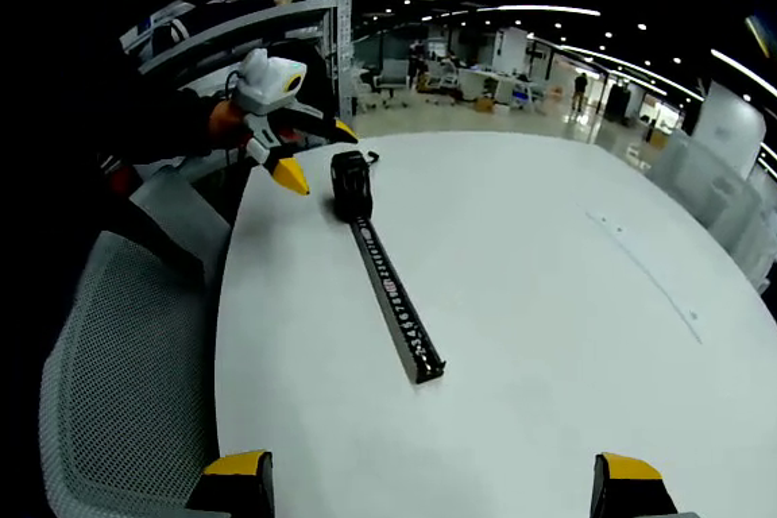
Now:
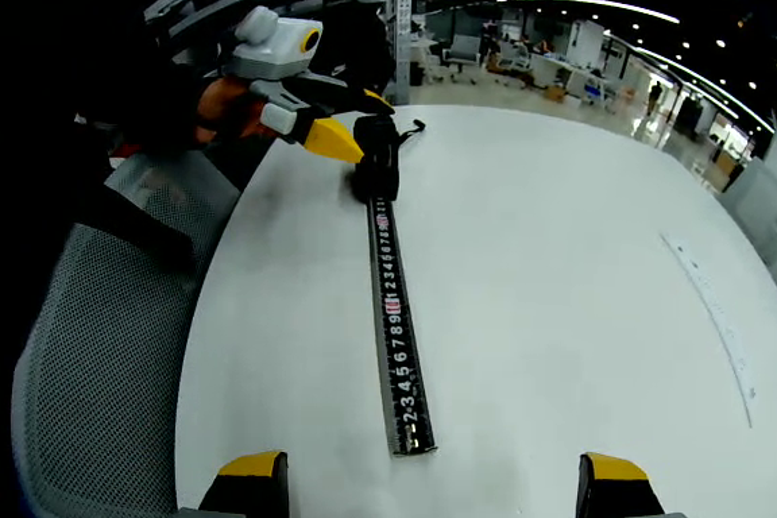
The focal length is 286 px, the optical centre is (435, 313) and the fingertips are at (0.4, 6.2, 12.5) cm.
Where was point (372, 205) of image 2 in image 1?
[355, 223]
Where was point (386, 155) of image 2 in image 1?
[362, 182]
